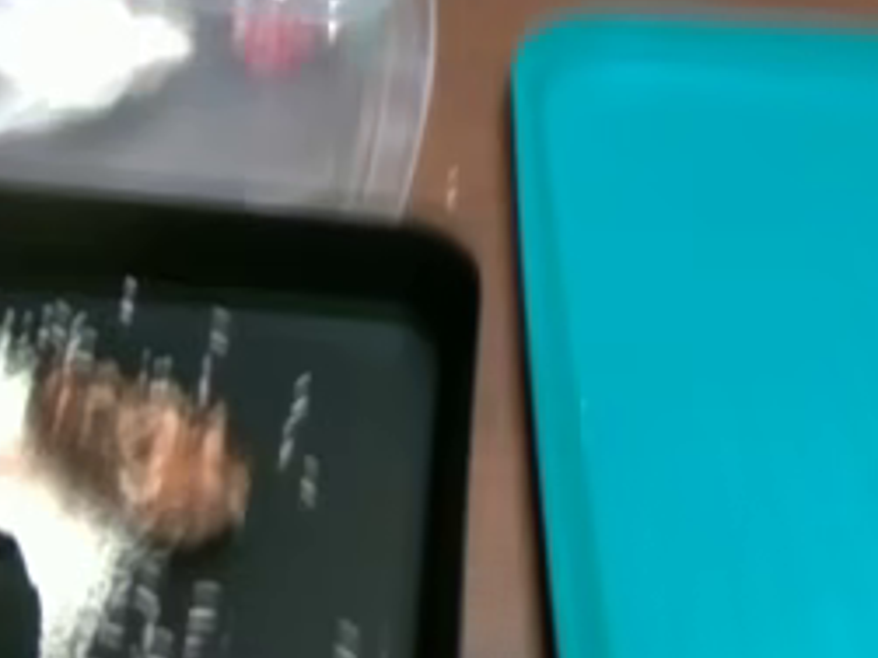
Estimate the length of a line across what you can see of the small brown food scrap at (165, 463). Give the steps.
Physical size ~ 6.0 cm
Edge pixels: (33, 402), (243, 500)
Apparent size = sqrt((243 - 33)**2 + (500 - 402)**2) = 232 px
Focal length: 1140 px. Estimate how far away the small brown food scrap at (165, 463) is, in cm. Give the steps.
Distance from the camera = focal length * physical size / apparent size = 1140 * 6.0 / 232 = 29.5 cm
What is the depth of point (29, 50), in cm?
35.3
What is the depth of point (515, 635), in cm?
30.7
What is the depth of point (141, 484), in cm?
29.8
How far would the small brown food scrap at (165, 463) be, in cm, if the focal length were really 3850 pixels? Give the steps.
Distance from the camera = focal length * physical size / apparent size = 3850 * 6.0 / 232 = 99.6 cm
